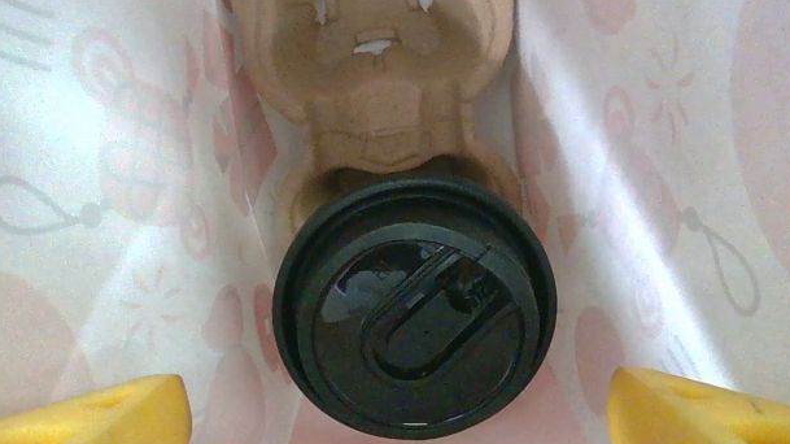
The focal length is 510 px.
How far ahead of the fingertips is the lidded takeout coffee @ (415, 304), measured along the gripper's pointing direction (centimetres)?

Around 5.0 cm forward.

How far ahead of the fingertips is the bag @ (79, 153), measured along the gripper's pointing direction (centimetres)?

Around 2.7 cm forward.

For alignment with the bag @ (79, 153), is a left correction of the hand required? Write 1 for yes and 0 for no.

1

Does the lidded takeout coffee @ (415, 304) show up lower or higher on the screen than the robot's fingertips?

The lidded takeout coffee @ (415, 304) is higher in the picture.

